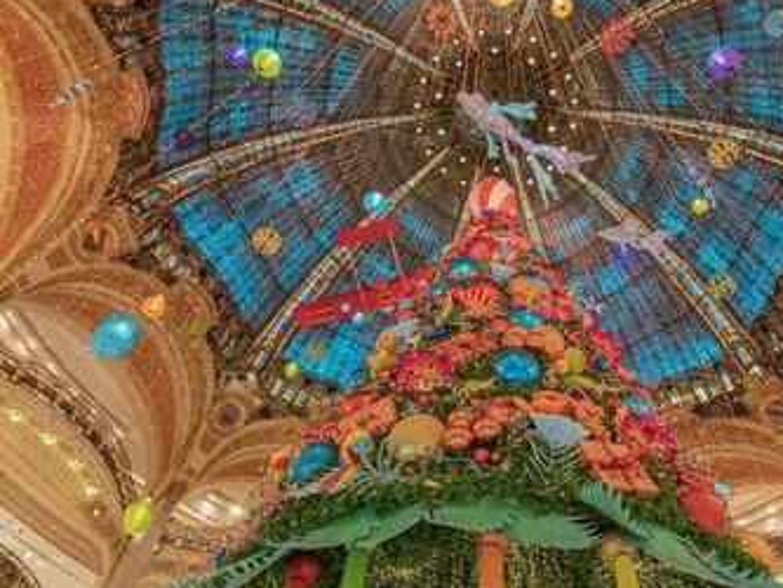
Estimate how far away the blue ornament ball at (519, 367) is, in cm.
562.5
